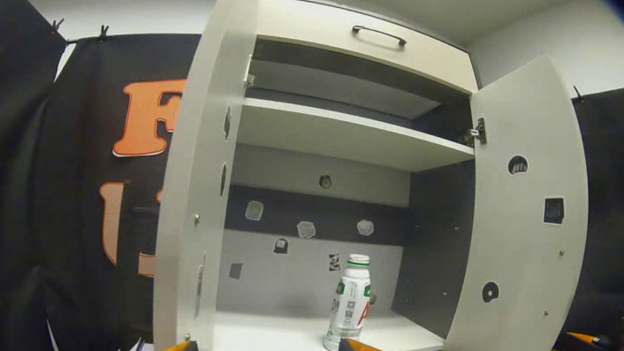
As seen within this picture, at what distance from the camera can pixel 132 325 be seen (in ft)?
2.11

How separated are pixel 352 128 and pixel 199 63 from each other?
37.6 cm

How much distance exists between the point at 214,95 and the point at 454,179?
0.57 metres

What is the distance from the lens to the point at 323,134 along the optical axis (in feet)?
1.84

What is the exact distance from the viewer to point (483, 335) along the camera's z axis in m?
0.36

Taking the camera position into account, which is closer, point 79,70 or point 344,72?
point 344,72

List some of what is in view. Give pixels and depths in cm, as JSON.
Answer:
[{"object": "white bottle", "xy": [350, 302], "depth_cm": 41.6}, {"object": "handle", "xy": [378, 34], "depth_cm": 51.2}]

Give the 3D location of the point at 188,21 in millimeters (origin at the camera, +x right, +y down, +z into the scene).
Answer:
(-460, -736, 917)

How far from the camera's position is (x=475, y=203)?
0.50 meters

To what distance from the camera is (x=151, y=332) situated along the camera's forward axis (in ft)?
2.15

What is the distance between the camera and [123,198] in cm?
69.9

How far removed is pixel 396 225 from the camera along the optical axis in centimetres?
75.0

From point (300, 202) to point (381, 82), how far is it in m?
0.38

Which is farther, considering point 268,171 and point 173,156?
point 268,171

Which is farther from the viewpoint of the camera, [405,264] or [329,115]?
[405,264]

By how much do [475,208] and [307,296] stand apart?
1.558 feet

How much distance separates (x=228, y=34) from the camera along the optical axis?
184 millimetres

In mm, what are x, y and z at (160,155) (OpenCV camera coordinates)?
(-448, -81, 758)
